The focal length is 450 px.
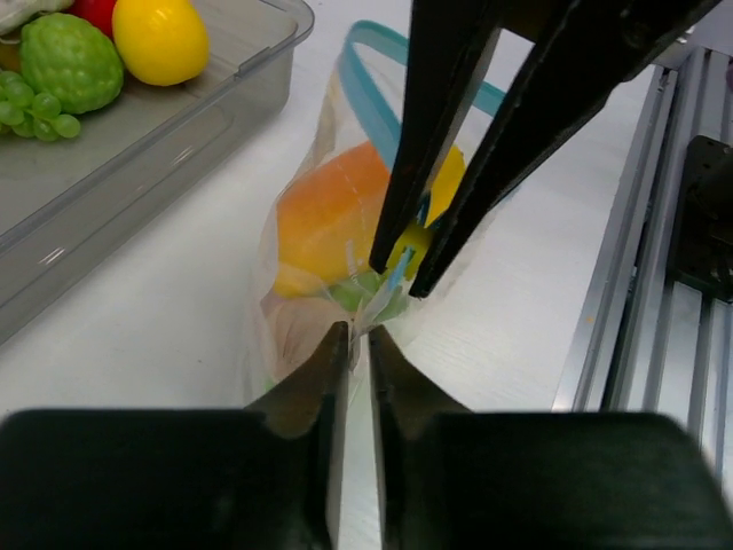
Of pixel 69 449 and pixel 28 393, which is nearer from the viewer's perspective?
pixel 69 449

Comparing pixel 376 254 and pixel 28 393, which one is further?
pixel 28 393

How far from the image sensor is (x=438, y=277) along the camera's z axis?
117mm

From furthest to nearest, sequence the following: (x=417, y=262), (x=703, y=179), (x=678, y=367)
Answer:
(x=703, y=179) > (x=678, y=367) > (x=417, y=262)

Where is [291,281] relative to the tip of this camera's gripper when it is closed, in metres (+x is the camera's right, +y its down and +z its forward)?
(-0.030, -0.018, 0.034)

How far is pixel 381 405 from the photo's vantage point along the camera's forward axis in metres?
0.09

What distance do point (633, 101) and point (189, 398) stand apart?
537mm

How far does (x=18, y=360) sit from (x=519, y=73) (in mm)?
325

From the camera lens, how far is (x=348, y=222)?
0.546ft

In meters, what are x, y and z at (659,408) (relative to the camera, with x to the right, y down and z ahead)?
(0.194, 0.086, 0.294)

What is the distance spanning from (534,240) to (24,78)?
1.434 feet

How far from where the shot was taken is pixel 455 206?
0.334ft

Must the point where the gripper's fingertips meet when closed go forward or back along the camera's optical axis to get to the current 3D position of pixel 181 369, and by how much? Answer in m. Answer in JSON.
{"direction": "forward", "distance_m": 0.132}

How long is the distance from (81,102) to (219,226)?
166mm

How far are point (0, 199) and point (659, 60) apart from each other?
2.394ft

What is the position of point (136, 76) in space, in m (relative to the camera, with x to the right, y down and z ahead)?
(-0.211, -0.185, 0.402)

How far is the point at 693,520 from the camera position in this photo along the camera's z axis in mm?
31

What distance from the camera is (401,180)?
0.10 metres

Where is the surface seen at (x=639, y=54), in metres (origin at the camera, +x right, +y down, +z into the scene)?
(0.044, -0.036, 0.071)

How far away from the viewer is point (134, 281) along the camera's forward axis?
0.31 meters

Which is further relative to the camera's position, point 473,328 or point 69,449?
point 473,328

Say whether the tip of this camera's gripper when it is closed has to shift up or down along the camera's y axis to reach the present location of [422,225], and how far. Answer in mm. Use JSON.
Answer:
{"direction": "up", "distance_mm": 33}

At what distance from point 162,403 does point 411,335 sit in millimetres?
164

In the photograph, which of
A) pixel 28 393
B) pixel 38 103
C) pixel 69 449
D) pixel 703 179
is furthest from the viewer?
pixel 703 179

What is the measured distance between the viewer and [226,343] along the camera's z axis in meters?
0.29

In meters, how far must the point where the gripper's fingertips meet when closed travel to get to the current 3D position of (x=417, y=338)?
0.16

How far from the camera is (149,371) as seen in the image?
0.914 feet
